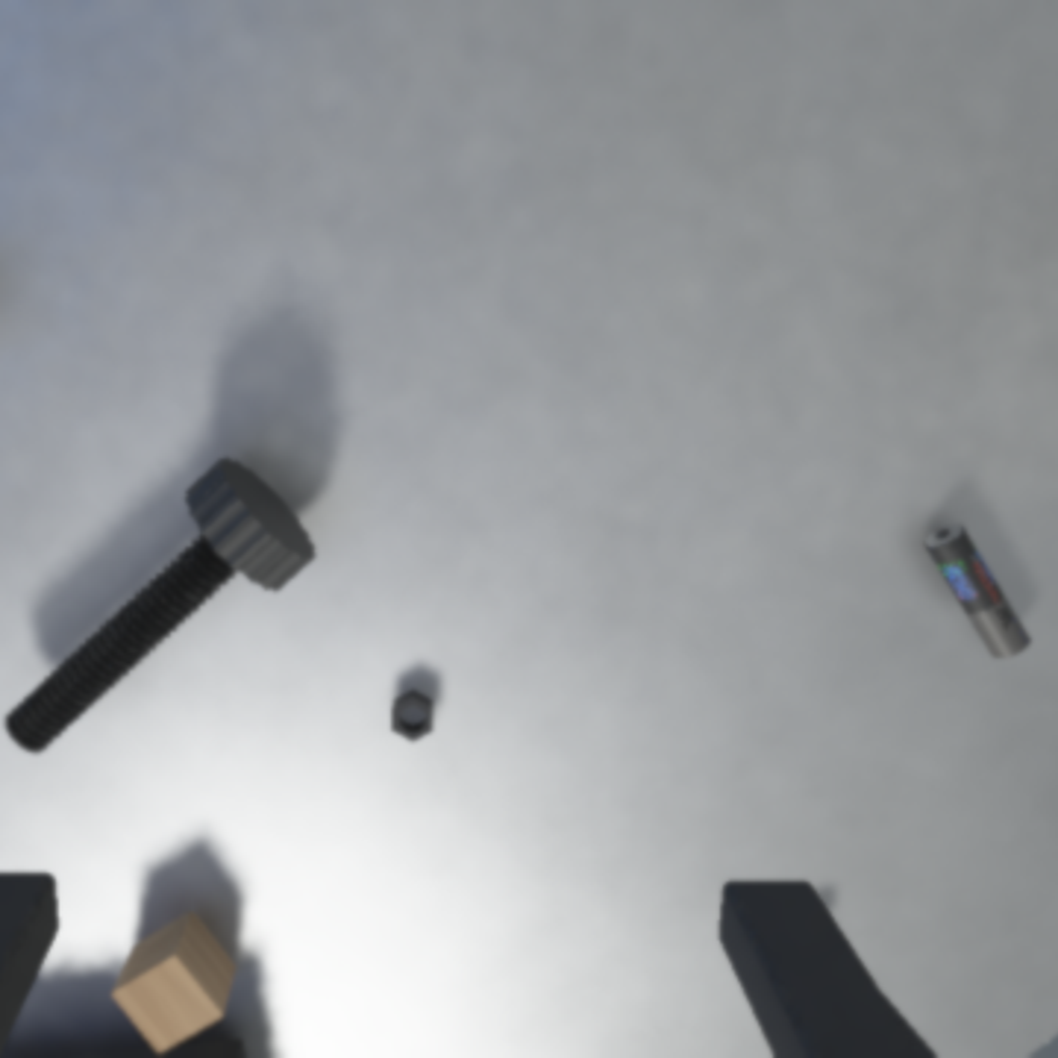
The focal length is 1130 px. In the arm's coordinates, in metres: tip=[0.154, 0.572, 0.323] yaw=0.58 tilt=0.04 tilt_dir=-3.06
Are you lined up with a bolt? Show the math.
Bolt: pixel (242, 539)
Where the gripper would land: (418, 433)
Offset right in the image: about -0.057 m
Offset up in the image: about -0.029 m
Image right, in the arm's axes = (cos(yaw), sin(yaw)) = (cos(0.58), sin(0.58)) = (0.836, 0.548)
Image up, in the arm's axes = (-sin(yaw), cos(yaw)) = (-0.548, 0.836)
Move = offset right * image right + offset up * image up = -0.057 * (0.836, 0.548) + (-0.029) * (-0.548, 0.836) = (-0.032, -0.055) m
New position = tip + move = (0.154, 0.572) + (-0.032, -0.055) = (0.122, 0.517) m
Length of the move = sqrt((-0.032)^2 + (-0.055)^2) = 0.064 m
Lined up (within 0.02 m)? 0.064 >= 0.02, so no
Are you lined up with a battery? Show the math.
Battery: pixel (977, 592)
Where the gripper would land: (418, 433)
Offset right in the image: about 0.197 m
Offset up in the image: about -0.051 m
Image right, in the arm's axes = (cos(yaw), sin(yaw)) = (cos(0.58), sin(0.58)) = (0.836, 0.548)
Image up, in the arm's axes = (-sin(yaw), cos(yaw)) = (-0.548, 0.836)
Move = offset right * image right + offset up * image up = 0.197 * (0.836, 0.548) + (-0.051) * (-0.548, 0.836) = (0.193, 0.065) m
New position = tip + move = (0.154, 0.572) + (0.193, 0.065) = (0.347, 0.637) m
Length of the move = sqrt(0.193^2 + 0.065^2) = 0.204 m
Lined up (within 0.02 m)? 0.204 >= 0.02, so no
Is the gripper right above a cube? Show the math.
Cube: pixel (174, 983)
Where the gripper would land: (418, 433)
Offset right in the image: about -0.090 m
Offset up in the image: about -0.208 m
Image right, in the arm's axes = (cos(yaw), sin(yaw)) = (cos(0.58), sin(0.58)) = (0.836, 0.548)
Image up, in the arm's axes = (-sin(yaw), cos(yaw)) = (-0.548, 0.836)
Move = offset right * image right + offset up * image up = -0.090 * (0.836, 0.548) + (-0.208) * (-0.548, 0.836) = (0.039, -0.223) m
New position = tip + move = (0.154, 0.572) + (0.039, -0.223) = (0.193, 0.349) m
Length of the move = sqrt(0.039^2 + (-0.223)^2) = 0.226 m
Lined up (within 0.02 m)? 0.226 >= 0.02, so no
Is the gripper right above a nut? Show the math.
Nut: pixel (421, 727)
Where the gripper would land: (418, 433)
Offset right in the image: about 0.003 m
Offset up in the image: about -0.112 m
Image right, in the arm's axes = (cos(yaw), sin(yaw)) = (cos(0.58), sin(0.58)) = (0.836, 0.548)
Image up, in the arm's axes = (-sin(yaw), cos(yaw)) = (-0.548, 0.836)
Move = offset right * image right + offset up * image up = 0.003 * (0.836, 0.548) + (-0.112) * (-0.548, 0.836) = (0.064, -0.092) m
New position = tip + move = (0.154, 0.572) + (0.064, -0.092) = (0.218, 0.480) m
Length of the move = sqrt(0.064^2 + (-0.092)^2) = 0.112 m
Lined up (within 0.02 m)? 0.112 >= 0.02, so no
